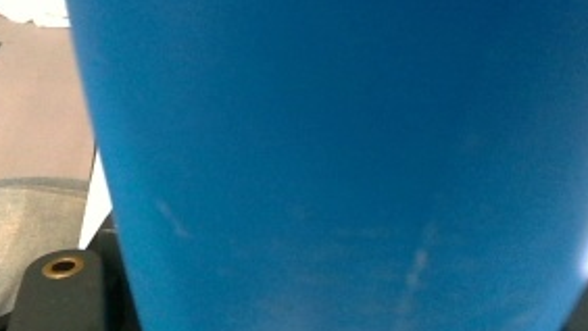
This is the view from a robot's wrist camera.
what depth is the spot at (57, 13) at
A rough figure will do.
61 in.
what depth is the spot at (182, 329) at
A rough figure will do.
2 in.
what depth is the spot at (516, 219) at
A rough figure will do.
2 in.
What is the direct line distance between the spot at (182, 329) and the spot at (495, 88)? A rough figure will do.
2 in.
